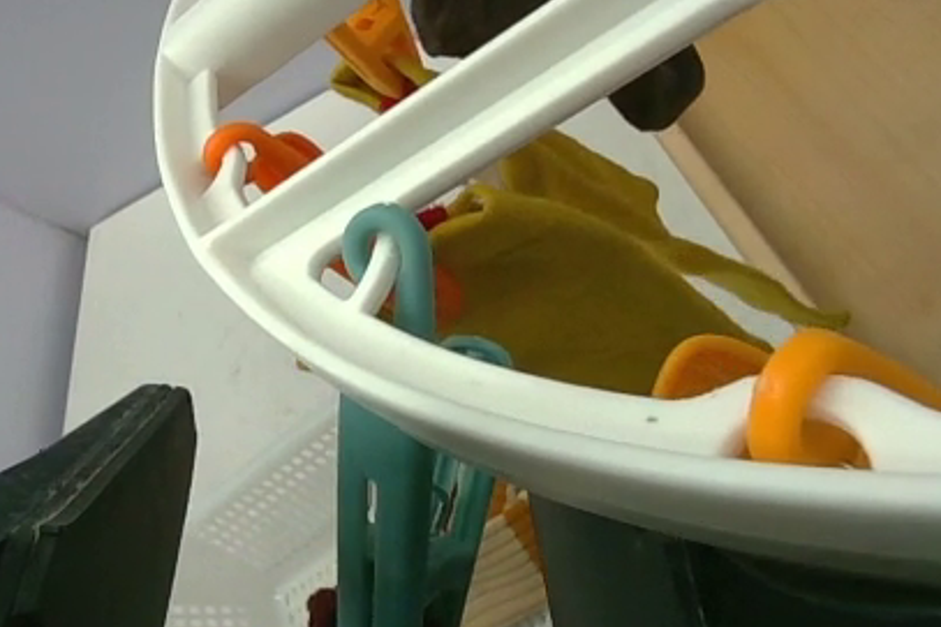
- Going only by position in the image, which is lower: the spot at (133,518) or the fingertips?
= the spot at (133,518)
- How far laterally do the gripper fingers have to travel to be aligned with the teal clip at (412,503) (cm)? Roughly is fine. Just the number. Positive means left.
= -1
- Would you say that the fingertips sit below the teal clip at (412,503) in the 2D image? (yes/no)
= no
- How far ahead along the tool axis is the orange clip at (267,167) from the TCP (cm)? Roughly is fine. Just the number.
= 4
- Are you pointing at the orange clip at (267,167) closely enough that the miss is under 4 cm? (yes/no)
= yes
